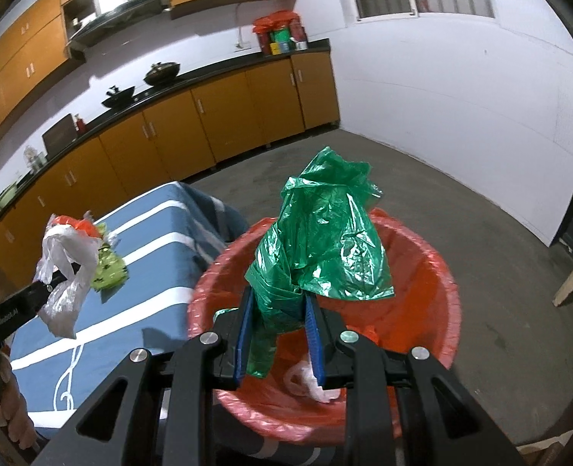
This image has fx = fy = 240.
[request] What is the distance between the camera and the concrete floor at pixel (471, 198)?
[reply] 97.8 centimeters
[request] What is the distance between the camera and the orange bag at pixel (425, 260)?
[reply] 23.2 centimeters
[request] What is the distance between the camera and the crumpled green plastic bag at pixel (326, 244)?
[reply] 10.2 centimeters
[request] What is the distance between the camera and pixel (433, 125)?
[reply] 110.0 centimeters
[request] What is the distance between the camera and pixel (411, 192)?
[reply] 111.5 centimeters
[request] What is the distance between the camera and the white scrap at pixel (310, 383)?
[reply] 33.2 centimeters
